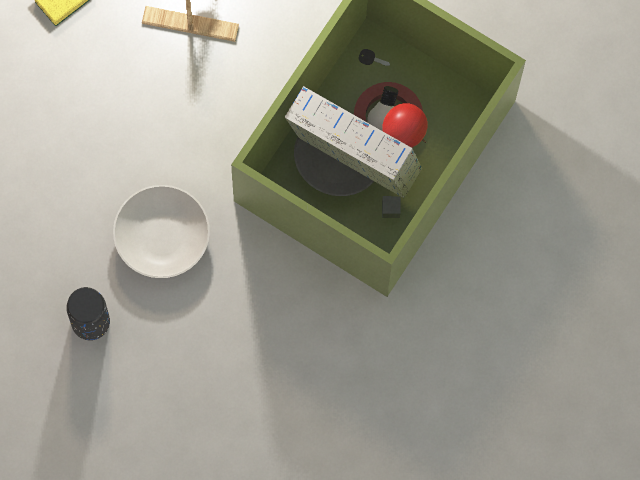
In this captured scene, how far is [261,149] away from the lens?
15.126ft

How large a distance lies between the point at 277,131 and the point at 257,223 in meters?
0.167

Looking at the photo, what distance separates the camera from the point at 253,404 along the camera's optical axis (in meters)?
4.643

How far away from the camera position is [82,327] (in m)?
4.570

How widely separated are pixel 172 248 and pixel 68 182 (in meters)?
0.207

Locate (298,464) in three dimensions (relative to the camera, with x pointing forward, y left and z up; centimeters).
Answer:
(461.9, 3.5, -36.2)

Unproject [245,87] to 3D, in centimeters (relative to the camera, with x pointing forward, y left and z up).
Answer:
(477.8, 12.4, 25.5)

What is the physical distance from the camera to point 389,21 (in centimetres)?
475.2

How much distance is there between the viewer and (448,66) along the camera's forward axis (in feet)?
15.678

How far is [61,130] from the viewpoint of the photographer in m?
4.755

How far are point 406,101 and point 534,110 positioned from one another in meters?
0.216

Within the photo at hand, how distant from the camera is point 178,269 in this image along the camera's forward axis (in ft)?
15.338

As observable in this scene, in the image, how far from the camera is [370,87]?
187.07 inches

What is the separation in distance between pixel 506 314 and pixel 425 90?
0.404 meters
